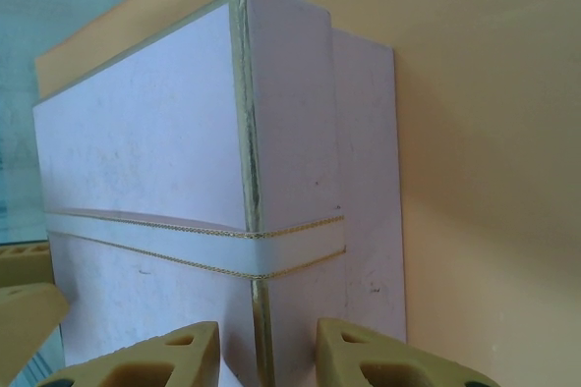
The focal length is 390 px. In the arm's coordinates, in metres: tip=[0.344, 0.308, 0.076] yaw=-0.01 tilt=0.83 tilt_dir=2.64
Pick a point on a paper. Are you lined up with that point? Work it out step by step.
Paper: pixel (485, 161)
Going straight down, the gripper lands at: (268, 337)
Gap right in the picture: about 0.030 m
Gap up in the picture: about 0.041 m
Picture right, in the arm's axes = (cos(yaw), sin(yaw)) = (cos(-0.01), sin(-0.01)) = (1.000, -0.010)
Picture up, in the arm's axes = (-sin(yaw), cos(yaw)) = (0.010, 1.000)
Move = gap right * picture right + gap up * picture up = 0.030 * (1.000, -0.010) + 0.041 * (0.010, 1.000) = (0.030, 0.041) m
Target = tip + move = (0.344, 0.308) + (0.030, 0.041) = (0.374, 0.349) m
Distance to move = sqrt(0.030^2 + 0.041^2) = 0.051 m
Lined up (within 0.02 m)? 0.051 >= 0.02, so no
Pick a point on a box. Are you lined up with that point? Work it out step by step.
Box: pixel (151, 141)
Going straight down, the gripper lands at: (268, 337)
Gap right in the picture: about -0.035 m
Gap up in the picture: about 0.048 m
Picture right, in the arm's axes = (cos(yaw), sin(yaw)) = (cos(-0.01), sin(-0.01)) = (1.000, -0.010)
Picture up, in the arm's axes = (-sin(yaw), cos(yaw)) = (0.010, 1.000)
Move = gap right * picture right + gap up * picture up = -0.035 * (1.000, -0.010) + 0.048 * (0.010, 1.000) = (-0.035, 0.048) m
Target = tip + move = (0.344, 0.308) + (-0.035, 0.048) = (0.309, 0.356) m
Distance to move = sqrt((-0.035)^2 + 0.048^2) = 0.059 m
Lined up (within 0.02 m)? 0.059 >= 0.02, so no
